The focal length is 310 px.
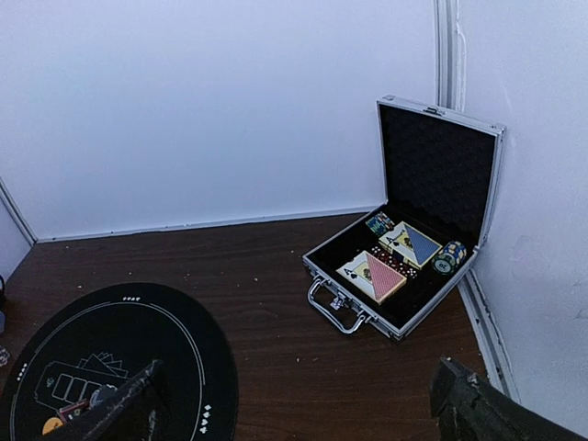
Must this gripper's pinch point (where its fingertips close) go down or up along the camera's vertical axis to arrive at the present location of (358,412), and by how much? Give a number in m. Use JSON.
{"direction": "down", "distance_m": 0.176}

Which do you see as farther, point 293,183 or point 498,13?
point 293,183

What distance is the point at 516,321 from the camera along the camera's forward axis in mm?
324

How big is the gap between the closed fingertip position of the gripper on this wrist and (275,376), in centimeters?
32.2

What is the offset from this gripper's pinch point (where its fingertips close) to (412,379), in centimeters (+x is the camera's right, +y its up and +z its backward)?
(14.2, -14.8, -24.6)

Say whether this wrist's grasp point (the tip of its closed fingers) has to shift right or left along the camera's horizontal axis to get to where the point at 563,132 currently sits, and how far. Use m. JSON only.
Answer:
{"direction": "right", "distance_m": 0.253}

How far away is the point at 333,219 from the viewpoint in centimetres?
62.3

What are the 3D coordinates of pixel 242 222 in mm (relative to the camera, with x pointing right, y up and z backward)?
(-120, -10, -657)

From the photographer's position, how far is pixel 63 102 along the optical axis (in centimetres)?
51.8

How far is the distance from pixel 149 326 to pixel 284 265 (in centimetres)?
25.6

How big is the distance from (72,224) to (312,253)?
2.297ft

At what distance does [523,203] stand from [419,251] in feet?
0.650

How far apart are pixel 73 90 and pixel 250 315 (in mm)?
585

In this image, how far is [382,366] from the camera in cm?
36.3

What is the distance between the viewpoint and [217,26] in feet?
1.453

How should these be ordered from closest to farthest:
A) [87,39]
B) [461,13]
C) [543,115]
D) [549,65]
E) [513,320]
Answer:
1. [549,65]
2. [543,115]
3. [513,320]
4. [461,13]
5. [87,39]

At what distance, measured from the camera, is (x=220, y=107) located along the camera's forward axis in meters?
0.531

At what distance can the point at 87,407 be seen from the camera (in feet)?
1.095

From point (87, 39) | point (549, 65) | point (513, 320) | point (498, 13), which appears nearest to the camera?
point (549, 65)

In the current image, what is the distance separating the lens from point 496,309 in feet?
1.259

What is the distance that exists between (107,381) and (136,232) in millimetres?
393

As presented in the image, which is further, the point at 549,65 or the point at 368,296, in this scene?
the point at 368,296

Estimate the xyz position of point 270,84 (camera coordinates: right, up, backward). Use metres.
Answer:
(-0.048, 0.229, -0.504)

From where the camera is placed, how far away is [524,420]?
4.9cm

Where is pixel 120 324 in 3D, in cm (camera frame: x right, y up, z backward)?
(-31.1, -18.7, -46.4)

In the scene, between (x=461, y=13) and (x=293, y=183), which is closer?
(x=461, y=13)

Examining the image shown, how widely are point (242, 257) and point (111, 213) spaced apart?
39.7 centimetres
